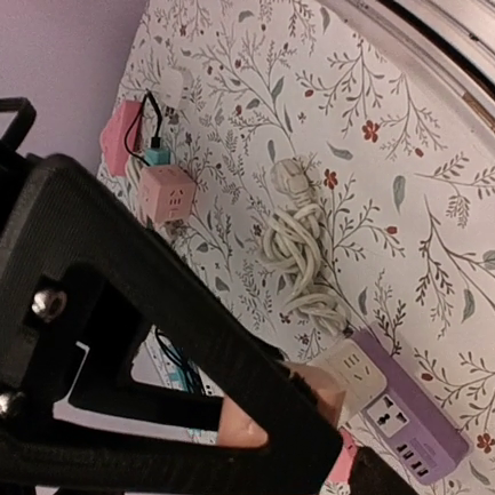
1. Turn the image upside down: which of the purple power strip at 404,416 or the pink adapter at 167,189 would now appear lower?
the pink adapter
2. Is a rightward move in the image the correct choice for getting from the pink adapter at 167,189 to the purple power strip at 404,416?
yes
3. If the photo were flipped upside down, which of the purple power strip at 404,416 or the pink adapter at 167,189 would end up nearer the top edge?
the purple power strip
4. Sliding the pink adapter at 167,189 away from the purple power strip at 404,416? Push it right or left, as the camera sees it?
left
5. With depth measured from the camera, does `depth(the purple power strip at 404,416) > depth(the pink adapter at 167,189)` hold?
no
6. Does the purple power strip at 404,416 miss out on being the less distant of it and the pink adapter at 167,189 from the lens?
no
